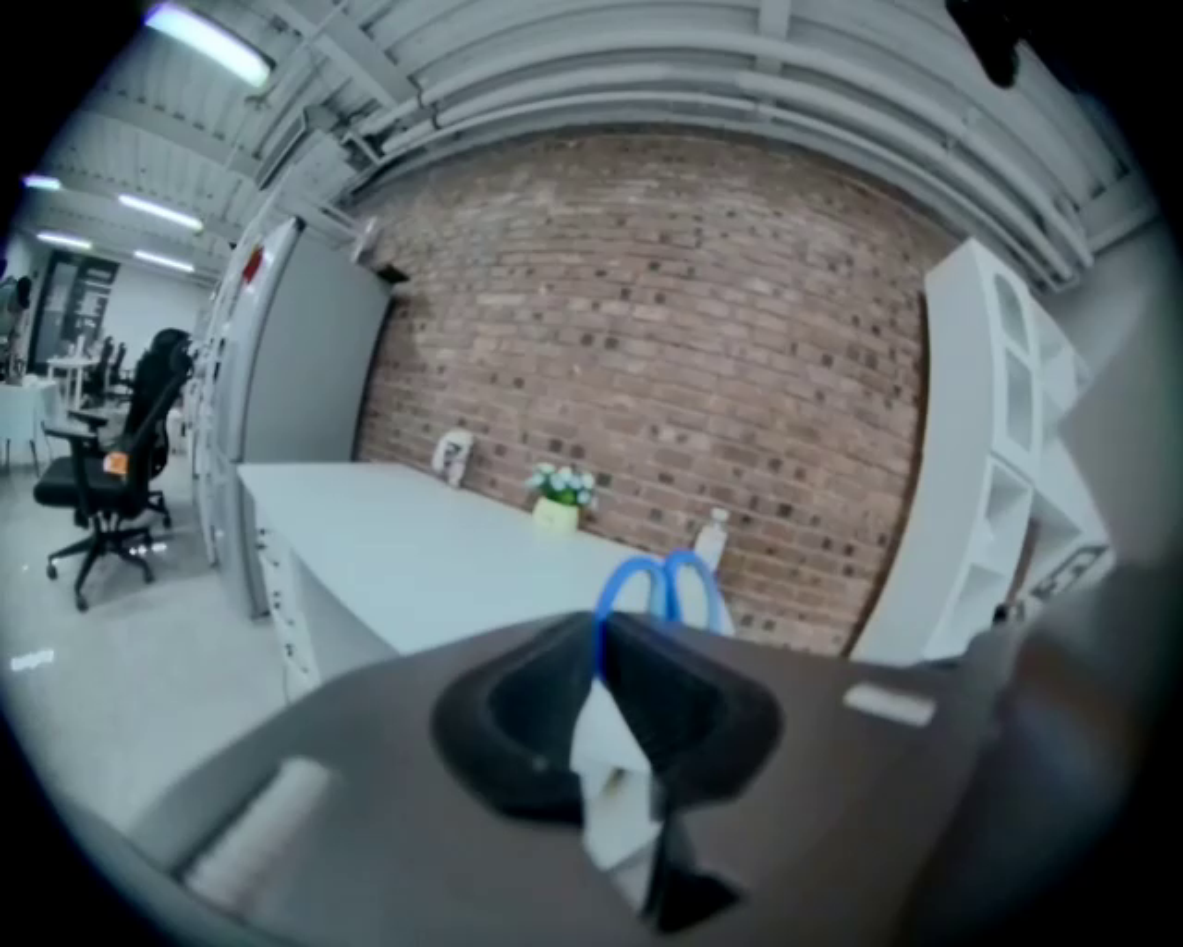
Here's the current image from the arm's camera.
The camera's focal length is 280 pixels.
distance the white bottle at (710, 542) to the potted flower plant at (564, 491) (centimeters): 39.8
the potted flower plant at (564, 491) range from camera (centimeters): 72.6
